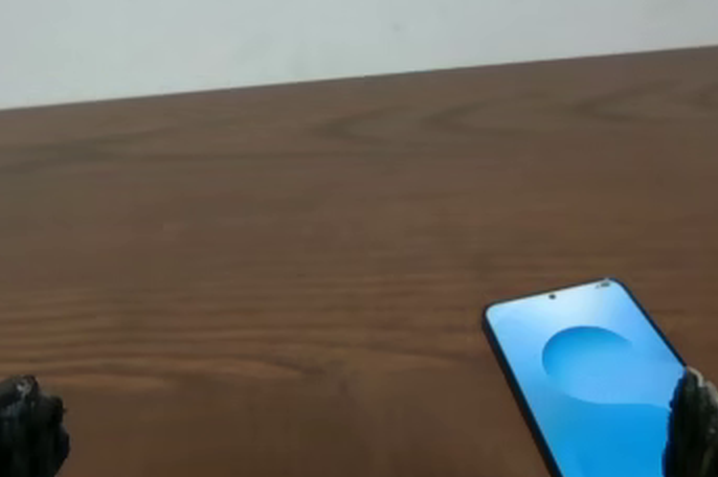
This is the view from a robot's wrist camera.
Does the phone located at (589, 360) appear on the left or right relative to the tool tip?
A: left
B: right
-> B: right
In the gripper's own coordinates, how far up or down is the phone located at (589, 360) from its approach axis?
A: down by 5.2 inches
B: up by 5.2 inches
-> A: down by 5.2 inches
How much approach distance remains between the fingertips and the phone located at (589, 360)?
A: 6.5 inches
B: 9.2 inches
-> A: 6.5 inches
